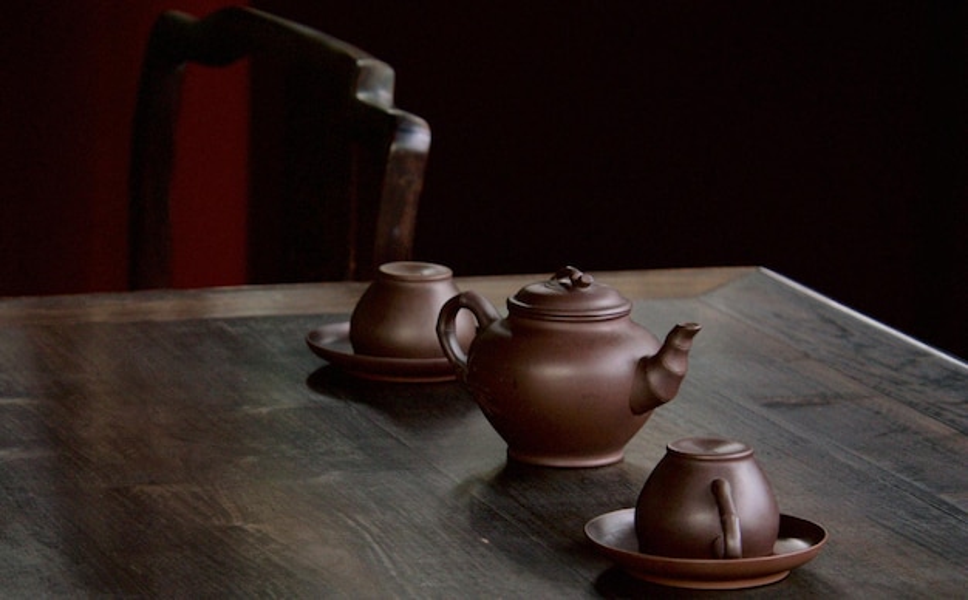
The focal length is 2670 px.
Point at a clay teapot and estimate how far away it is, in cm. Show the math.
Position in the image: (565, 370)
Endpoints: (441, 342), (676, 392)
Apparent size = sqrt((676 - 441)^2 + (392 - 342)^2) = 240 px
Real size: about 15.6 cm
Distance from the camera = focal length * real size / apparent size = 2670 * 15.6 / 240 = 173.6 cm
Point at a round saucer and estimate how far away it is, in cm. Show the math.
Position in the image: (705, 571)
Endpoints: (585, 534), (811, 559)
Apparent size = sqrt((811 - 585)^2 + (559 - 534)^2) = 227 px
Real size: about 12.9 cm
Distance from the camera = focal length * real size / apparent size = 2670 * 12.9 / 227 = 151.7 cm
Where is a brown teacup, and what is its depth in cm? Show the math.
Position in the image: (707, 503)
Endpoints: (636, 503), (775, 503)
Apparent size = 775 - 636 = 139 px
Real size: about 8.0 cm
Distance from the camera = focal length * real size / apparent size = 2670 * 8.0 / 139 = 153.7 cm
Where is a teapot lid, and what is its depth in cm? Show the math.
Position in the image: (569, 299)
Endpoints: (507, 299), (631, 303)
Apparent size = sqrt((631 - 507)^2 + (303 - 299)^2) = 124 px
Real size: about 8.1 cm
Distance from the camera = focal length * real size / apparent size = 2670 * 8.1 / 124 = 174.4 cm
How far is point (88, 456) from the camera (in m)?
1.759
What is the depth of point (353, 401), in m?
1.926
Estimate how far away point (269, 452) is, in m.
1.773
